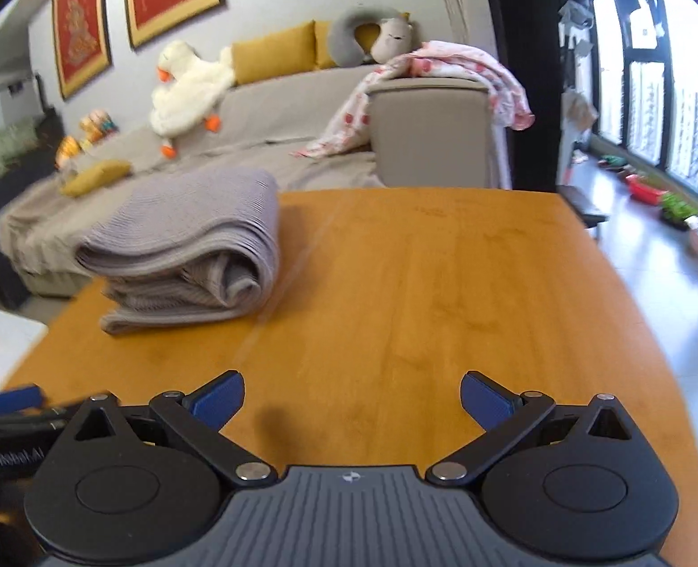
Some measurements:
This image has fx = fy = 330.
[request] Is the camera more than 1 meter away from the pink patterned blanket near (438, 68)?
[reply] no
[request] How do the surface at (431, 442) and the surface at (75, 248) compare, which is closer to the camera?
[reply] surface at (431, 442)
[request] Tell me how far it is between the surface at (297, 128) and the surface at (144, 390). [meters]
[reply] 1.247
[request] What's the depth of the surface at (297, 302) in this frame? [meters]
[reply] 0.232
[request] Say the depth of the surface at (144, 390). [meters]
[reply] 0.176
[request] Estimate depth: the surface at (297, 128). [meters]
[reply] 1.216
